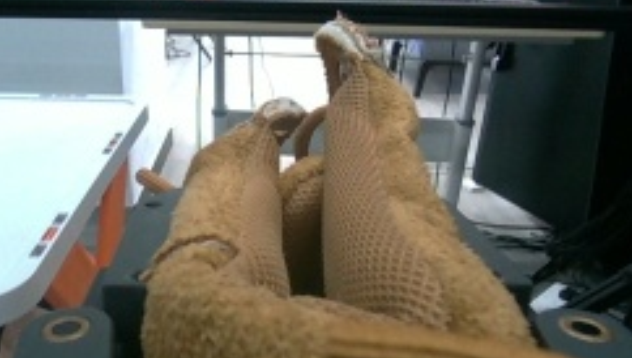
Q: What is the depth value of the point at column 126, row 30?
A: About 162.9 centimetres.
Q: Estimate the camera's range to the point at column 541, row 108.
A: It's 166.7 centimetres away.
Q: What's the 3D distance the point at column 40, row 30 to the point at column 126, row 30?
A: approx 24.2 centimetres
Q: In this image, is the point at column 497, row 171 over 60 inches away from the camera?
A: yes
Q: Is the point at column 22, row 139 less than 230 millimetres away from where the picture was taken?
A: no
